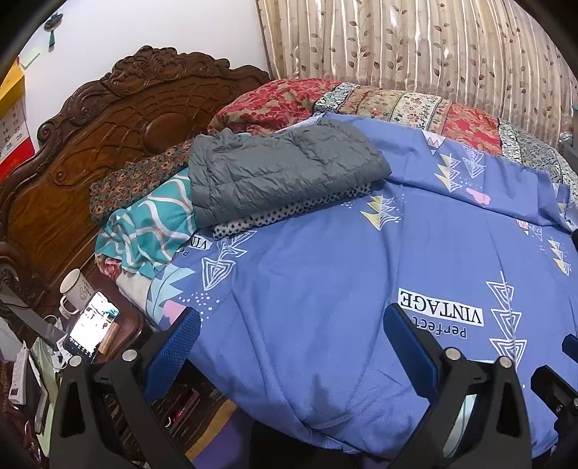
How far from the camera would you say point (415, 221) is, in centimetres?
The depth is 45 centimetres.

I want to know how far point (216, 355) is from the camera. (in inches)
Roughly 12 inches.

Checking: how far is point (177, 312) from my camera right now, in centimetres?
37 centimetres or so.

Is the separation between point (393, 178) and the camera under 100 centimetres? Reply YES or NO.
YES

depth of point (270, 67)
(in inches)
That's 46 inches.

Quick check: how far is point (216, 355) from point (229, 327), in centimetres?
I'd say 5 centimetres.

